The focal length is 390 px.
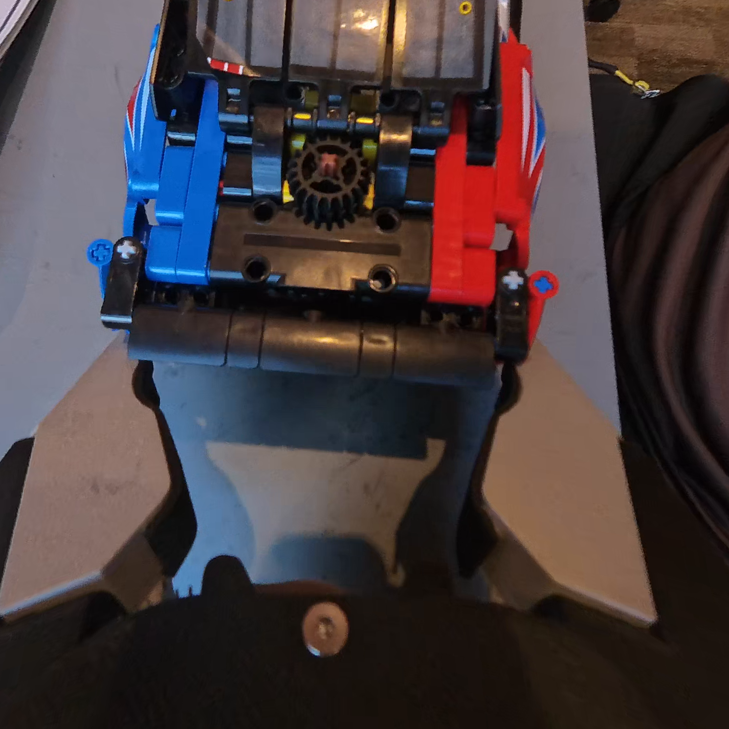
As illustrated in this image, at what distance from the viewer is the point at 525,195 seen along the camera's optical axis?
0.106 metres

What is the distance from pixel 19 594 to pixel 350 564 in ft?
0.386

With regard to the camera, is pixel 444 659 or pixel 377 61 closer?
pixel 444 659

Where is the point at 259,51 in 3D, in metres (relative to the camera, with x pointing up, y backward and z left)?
(0.074, -0.089, 0.025)

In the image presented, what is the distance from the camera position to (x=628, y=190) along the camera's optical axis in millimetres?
282

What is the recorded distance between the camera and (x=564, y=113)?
0.647ft

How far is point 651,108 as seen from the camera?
31.6cm

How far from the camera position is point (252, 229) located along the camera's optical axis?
96 mm

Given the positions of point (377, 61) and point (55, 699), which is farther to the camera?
point (377, 61)

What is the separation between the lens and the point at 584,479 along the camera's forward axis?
0.079m

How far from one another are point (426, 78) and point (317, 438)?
0.405 ft

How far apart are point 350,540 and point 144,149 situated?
0.147 m

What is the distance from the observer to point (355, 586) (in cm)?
15.3

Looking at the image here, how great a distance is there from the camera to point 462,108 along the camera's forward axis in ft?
0.339

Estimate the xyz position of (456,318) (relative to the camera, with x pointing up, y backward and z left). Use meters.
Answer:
(0.013, -0.107, -0.023)

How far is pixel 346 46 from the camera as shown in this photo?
0.090 m

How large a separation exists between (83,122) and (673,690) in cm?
26.0

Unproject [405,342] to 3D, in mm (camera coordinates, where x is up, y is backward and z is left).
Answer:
(6, -100, -9)

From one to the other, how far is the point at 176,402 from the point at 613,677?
0.498 feet

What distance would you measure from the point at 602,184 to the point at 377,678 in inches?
13.61
